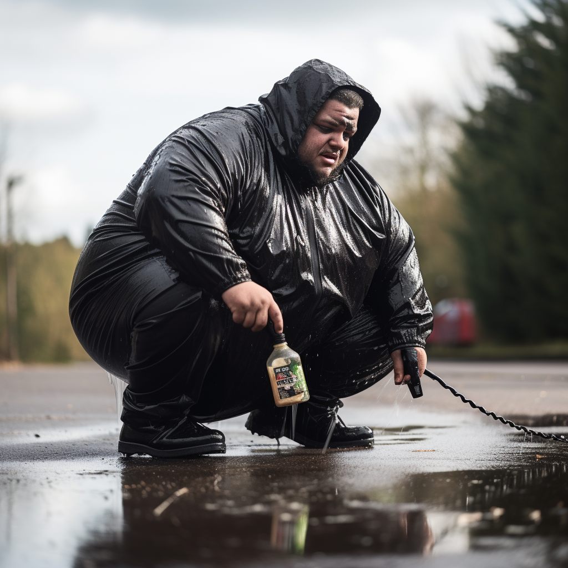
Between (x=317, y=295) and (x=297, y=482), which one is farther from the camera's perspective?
(x=317, y=295)

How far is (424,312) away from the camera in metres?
3.76

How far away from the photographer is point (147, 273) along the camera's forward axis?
3.36 m

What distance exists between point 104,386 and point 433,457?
6.94 m

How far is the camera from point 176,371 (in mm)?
3301

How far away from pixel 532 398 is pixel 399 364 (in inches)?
134

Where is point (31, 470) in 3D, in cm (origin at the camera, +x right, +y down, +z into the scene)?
(-88, 65, 311)

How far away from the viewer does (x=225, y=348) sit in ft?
11.2

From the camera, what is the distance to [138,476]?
113 inches

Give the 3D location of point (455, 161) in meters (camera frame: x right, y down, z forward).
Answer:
(4.66, -3.34, 24.30)

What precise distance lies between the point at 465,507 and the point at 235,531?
639 mm

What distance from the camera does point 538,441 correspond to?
3955 millimetres

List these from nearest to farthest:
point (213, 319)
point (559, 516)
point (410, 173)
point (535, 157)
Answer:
point (559, 516)
point (213, 319)
point (535, 157)
point (410, 173)

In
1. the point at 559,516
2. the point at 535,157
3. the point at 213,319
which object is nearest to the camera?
the point at 559,516

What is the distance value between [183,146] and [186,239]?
41 cm

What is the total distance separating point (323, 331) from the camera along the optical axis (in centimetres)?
363

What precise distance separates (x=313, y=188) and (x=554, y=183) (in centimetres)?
1706

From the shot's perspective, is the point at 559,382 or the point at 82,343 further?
the point at 559,382

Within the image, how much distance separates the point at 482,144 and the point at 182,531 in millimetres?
21884

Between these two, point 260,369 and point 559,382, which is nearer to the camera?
point 260,369

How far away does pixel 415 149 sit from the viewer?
111 ft

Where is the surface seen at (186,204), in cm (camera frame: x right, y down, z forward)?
(-34, -28, 314)

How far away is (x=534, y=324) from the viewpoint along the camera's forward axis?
20.9 m
